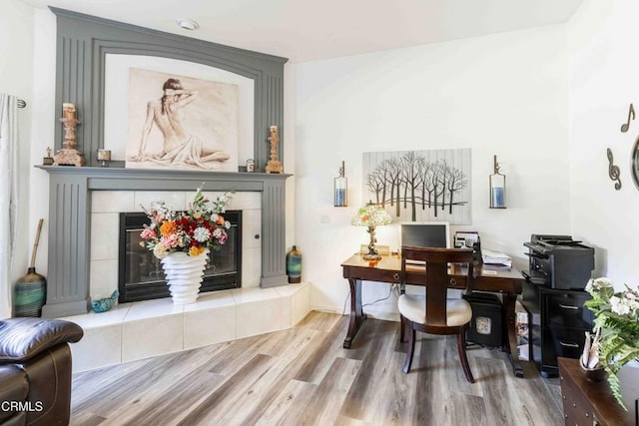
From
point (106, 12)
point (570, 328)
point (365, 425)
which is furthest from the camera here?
point (106, 12)

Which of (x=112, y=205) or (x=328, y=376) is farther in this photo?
(x=112, y=205)

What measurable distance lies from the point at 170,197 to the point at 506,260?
122 inches

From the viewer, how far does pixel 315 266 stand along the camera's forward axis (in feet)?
10.5

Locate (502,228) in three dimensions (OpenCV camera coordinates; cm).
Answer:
(173, 15, 260)

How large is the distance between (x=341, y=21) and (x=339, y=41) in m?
0.34

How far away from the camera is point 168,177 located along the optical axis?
8.61 ft

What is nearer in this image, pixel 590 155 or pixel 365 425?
pixel 365 425

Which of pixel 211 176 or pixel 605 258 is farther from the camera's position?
pixel 211 176

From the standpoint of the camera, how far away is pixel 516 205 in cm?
256

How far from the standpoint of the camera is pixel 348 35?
8.80 ft

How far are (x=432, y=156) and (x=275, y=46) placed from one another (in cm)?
200

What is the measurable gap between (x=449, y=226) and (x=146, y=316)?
2.83m

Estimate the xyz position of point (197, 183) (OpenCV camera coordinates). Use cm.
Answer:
(-121, -30, 274)

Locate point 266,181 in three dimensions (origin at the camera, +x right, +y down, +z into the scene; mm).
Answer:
(-581, -348, 3002)

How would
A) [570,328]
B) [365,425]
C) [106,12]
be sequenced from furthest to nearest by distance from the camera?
[106,12] → [570,328] → [365,425]

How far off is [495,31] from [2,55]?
4168mm

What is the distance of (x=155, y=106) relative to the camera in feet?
8.65

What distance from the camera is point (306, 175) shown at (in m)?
3.24

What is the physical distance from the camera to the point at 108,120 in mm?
2498

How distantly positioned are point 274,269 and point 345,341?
1087mm

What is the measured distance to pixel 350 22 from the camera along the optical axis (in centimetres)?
247

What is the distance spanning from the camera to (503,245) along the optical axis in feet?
8.52
